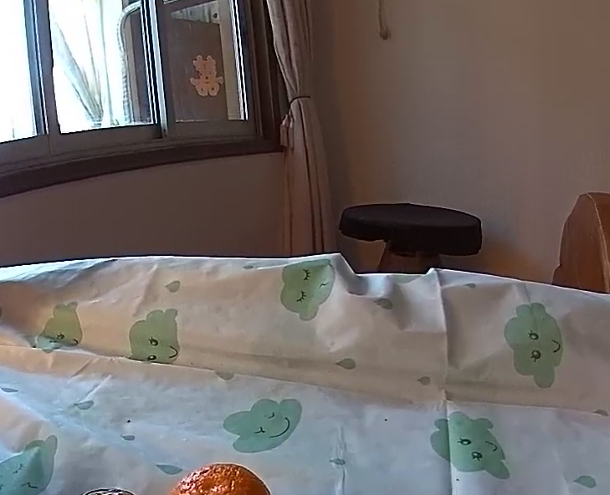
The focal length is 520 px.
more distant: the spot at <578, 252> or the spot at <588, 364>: the spot at <578, 252>
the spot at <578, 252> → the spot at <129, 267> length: 144.1 cm
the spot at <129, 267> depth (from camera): 43.5 cm
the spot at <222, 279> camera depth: 40.8 cm
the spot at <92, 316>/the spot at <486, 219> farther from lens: the spot at <486, 219>
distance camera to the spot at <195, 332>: 37.6 cm
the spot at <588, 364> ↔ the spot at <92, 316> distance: 39.0 cm
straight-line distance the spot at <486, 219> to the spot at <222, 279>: 216.0 cm
